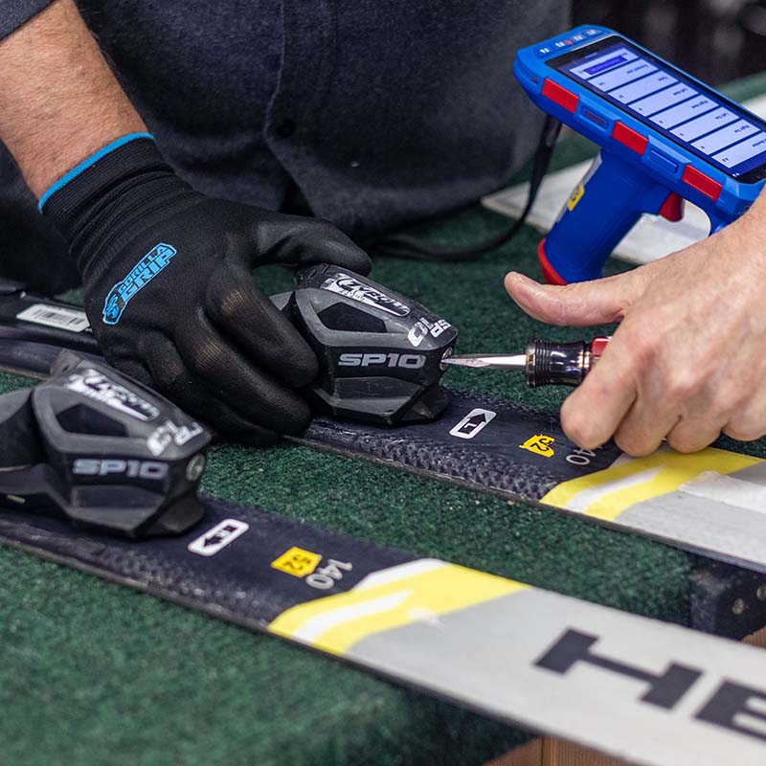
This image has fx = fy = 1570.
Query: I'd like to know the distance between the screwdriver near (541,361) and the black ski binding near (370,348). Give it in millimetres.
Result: 87 mm
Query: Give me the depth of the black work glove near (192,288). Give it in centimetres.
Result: It's 80.4 cm away.
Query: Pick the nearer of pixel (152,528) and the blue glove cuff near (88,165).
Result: pixel (152,528)
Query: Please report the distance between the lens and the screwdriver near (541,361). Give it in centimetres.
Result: Depth: 79.7 cm.
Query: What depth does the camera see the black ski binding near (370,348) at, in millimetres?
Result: It's roughly 792 mm from the lens.
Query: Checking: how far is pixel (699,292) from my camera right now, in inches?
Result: About 29.2 in from the camera.
